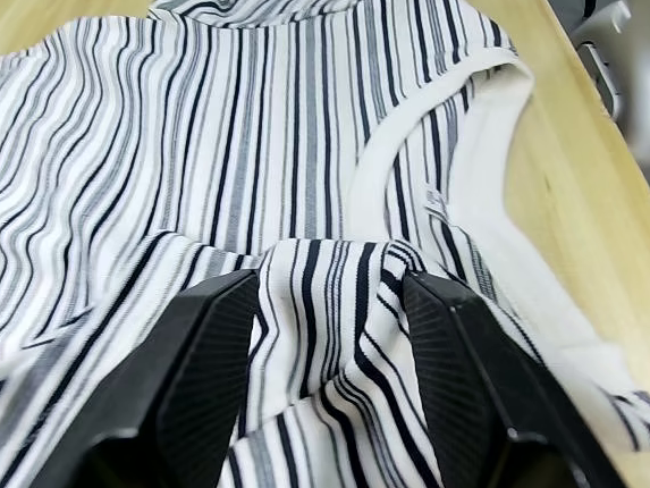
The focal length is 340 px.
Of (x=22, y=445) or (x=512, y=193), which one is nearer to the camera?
(x=22, y=445)

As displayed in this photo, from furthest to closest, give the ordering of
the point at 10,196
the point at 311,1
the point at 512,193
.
1. the point at 311,1
2. the point at 10,196
3. the point at 512,193

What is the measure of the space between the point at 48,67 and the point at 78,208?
139 mm

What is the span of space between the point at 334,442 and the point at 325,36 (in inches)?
8.38

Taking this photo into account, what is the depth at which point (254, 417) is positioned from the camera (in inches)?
4.28

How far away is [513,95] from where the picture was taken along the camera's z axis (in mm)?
161

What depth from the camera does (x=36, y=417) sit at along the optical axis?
0.108 meters

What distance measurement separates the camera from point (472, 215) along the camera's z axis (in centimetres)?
13.3

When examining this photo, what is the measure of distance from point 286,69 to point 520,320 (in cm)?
17.8

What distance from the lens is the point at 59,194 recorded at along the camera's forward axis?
0.181 metres

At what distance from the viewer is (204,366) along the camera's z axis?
0.065 metres

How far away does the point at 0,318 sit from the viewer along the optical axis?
14.6 cm

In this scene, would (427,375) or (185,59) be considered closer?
(427,375)

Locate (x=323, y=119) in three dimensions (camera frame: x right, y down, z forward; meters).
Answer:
(0.000, -0.064, 0.180)

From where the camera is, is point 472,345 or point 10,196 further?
point 10,196

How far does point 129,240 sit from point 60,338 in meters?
0.049

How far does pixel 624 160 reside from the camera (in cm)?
14.3

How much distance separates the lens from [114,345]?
12.3 centimetres

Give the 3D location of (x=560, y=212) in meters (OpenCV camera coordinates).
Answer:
(0.096, -0.013, 0.136)

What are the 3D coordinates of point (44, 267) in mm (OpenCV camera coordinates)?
(-123, 11, 156)

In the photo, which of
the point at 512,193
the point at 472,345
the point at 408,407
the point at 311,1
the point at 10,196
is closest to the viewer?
the point at 472,345

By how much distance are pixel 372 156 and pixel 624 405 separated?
5.05 inches

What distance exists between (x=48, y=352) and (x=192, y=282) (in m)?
0.049
